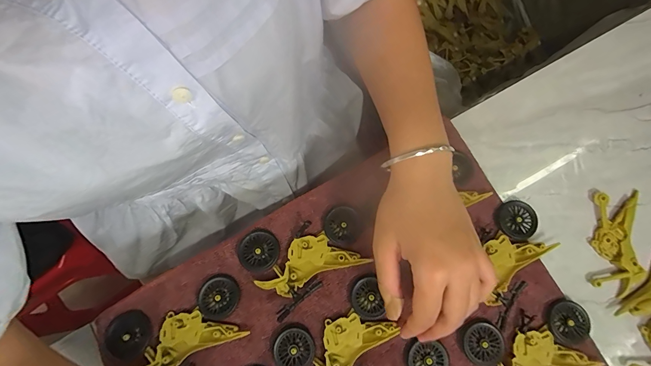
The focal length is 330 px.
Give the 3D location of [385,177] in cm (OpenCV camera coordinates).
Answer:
(5.5, -0.5, 30.4)

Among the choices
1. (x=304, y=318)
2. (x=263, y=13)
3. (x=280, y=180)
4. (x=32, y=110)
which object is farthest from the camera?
(x=280, y=180)

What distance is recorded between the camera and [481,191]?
320mm

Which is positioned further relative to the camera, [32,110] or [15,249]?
[15,249]

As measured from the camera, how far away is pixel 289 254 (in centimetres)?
31.6

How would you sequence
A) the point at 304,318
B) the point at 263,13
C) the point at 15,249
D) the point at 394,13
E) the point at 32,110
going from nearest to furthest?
the point at 32,110 → the point at 263,13 → the point at 15,249 → the point at 394,13 → the point at 304,318

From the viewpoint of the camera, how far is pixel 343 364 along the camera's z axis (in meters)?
0.299

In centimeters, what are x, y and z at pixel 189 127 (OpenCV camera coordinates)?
(-9.0, -3.7, 22.6)

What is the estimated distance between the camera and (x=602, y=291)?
1.019 ft

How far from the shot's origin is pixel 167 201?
0.371 m

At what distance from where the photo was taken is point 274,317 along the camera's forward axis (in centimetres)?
31.6

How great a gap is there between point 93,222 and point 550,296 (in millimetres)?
513

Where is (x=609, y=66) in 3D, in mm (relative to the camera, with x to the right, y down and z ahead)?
(315, -129, 352)

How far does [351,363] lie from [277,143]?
217 mm

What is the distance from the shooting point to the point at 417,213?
228mm

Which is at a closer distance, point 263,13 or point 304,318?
point 263,13

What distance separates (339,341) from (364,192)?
137 millimetres

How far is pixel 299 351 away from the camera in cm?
30.2

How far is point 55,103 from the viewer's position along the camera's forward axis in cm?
17.5

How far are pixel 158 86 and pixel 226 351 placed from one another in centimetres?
23.7

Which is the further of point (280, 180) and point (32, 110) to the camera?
point (280, 180)

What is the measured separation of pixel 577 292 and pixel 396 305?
0.202 metres

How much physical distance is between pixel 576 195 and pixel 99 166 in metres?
0.412
